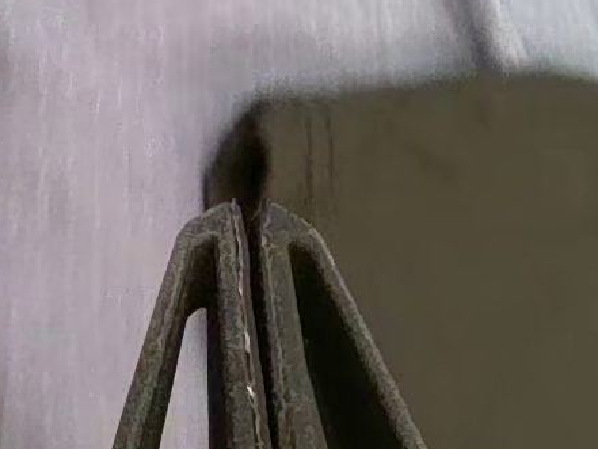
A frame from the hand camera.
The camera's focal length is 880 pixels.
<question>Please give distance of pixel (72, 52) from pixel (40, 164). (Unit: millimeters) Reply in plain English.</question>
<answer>The actual distance between pixel (72, 52) and pixel (40, 164) is close to 29 millimeters.</answer>
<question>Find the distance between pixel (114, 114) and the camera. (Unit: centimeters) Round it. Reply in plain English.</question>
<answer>Pixel (114, 114) lies at roughly 21 centimeters from the camera.</answer>
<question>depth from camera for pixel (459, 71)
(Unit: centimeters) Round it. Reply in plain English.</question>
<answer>Pixel (459, 71) has a depth from the camera of 27 centimeters.</answer>
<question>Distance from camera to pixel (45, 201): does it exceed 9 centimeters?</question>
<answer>yes</answer>
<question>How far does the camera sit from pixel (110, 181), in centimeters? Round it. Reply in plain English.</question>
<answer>The estimated depth of pixel (110, 181) from the camera is 21 centimeters.</answer>
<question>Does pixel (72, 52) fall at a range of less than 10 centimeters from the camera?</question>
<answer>no</answer>
